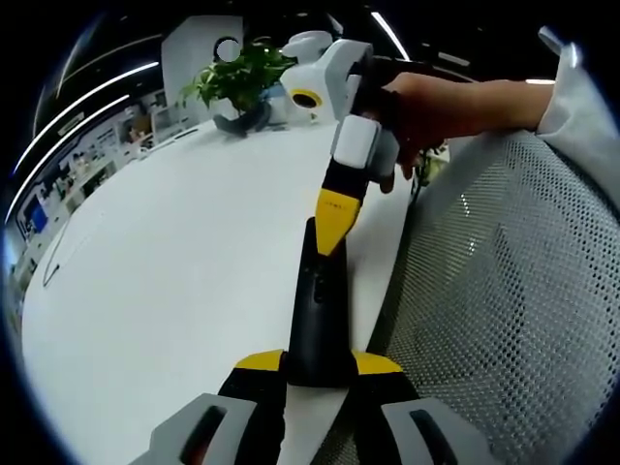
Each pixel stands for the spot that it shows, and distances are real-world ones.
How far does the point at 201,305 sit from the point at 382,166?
0.580 ft

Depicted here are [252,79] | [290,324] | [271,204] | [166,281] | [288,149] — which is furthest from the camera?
[252,79]

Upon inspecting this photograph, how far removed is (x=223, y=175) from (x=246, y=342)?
286mm

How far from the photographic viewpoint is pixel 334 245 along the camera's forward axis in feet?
0.459

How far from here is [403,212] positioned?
0.220m

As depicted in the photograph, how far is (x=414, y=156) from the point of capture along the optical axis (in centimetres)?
16.3

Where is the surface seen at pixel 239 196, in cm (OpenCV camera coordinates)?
(-10.9, -6.9, 25.8)

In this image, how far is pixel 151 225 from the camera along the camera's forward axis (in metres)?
0.226

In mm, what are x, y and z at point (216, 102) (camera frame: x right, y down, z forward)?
(-326, -457, 464)

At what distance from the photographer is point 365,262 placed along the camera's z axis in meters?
0.174

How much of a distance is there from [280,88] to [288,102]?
0.171 ft

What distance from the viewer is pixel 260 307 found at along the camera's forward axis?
148 mm

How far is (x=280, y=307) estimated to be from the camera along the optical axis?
0.148 metres

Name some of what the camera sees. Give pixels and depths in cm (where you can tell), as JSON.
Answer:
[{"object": "long black remote control", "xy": [315, 300], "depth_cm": 13.1}, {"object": "white table", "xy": [174, 262], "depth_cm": 18.0}, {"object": "potted plant", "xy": [242, 77]}]

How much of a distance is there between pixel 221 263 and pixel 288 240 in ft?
0.226

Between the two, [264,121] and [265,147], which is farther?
[264,121]

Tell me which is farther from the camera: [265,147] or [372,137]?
[265,147]

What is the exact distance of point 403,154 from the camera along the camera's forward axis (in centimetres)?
16.1
